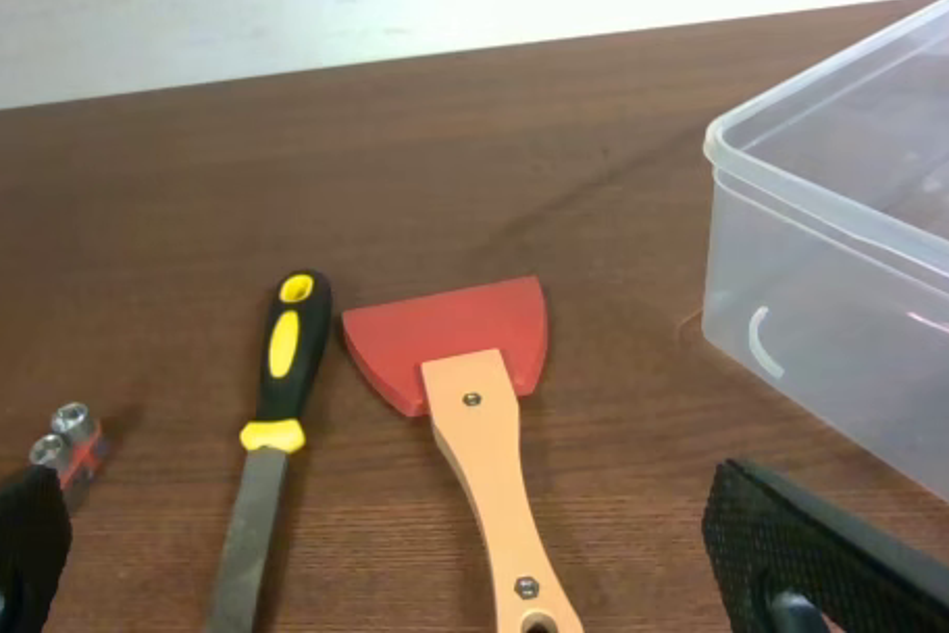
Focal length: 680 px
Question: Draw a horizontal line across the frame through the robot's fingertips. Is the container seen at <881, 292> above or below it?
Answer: Above.

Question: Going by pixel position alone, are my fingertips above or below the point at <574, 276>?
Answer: Below.

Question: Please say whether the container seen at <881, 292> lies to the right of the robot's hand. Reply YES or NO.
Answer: YES.

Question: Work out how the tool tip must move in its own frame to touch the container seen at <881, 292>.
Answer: 0.150 m right, 0.026 m down, 0.110 m forward.

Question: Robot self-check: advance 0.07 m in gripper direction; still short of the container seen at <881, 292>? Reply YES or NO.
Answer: YES.

